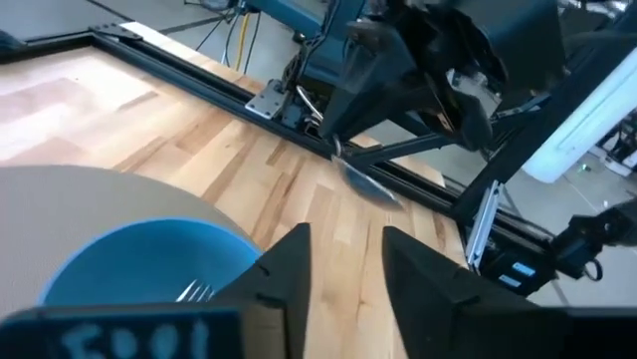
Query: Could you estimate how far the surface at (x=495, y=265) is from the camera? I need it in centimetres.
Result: 63.9cm
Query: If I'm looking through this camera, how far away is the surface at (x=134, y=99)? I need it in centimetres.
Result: 48.7cm
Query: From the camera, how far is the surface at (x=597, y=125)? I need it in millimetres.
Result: 3386mm
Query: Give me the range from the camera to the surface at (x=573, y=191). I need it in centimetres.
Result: 402.3cm
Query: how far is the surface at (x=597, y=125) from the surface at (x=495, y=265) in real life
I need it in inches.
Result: 151.7in
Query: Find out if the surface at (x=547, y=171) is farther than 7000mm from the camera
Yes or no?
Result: no
